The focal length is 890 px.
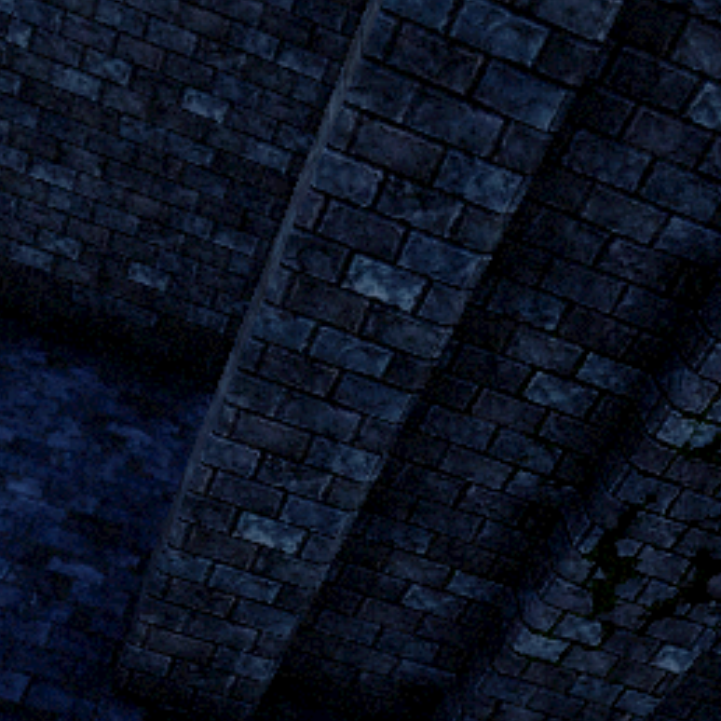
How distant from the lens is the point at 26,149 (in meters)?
6.83

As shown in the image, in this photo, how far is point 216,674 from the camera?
16.5 ft

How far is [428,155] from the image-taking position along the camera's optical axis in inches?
139

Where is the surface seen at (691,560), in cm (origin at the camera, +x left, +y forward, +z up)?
(-165, 461, -99)

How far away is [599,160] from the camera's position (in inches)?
151

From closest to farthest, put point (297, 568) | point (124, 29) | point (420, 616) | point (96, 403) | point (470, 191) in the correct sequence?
point (470, 191), point (297, 568), point (420, 616), point (124, 29), point (96, 403)

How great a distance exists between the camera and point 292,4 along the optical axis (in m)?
6.30

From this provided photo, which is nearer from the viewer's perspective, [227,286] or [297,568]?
[297,568]

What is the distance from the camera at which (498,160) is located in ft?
11.6

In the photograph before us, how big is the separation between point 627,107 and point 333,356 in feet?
5.37

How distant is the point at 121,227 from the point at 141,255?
283 mm

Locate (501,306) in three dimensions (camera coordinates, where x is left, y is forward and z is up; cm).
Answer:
(-65, 419, 27)

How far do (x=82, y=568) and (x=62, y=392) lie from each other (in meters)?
1.81

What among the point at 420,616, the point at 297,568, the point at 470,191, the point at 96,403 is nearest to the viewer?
the point at 470,191

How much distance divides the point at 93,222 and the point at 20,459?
2.03 m

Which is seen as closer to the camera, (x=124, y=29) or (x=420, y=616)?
(x=420, y=616)

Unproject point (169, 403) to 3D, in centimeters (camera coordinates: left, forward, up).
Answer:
(162, 748, -34)

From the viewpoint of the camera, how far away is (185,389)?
774cm

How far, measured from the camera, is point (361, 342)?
156 inches

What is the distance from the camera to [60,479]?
20.6 feet

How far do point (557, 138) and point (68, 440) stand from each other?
4.43 m

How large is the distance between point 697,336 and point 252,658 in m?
2.86

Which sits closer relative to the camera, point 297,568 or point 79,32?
point 297,568
